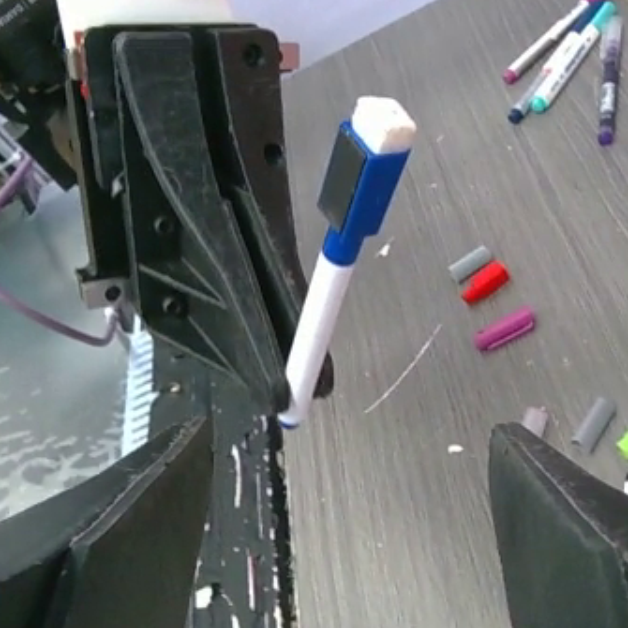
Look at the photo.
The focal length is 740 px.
[request] Looking at the image, is the red cap located at <488, 282> situated on the gripper's left or right?
[reply] From what I can see, right.
[request] Is the gripper going to be short of the red cap located at <488, 282> even after moving 10 cm in the direction it points? (yes/no)
[reply] yes
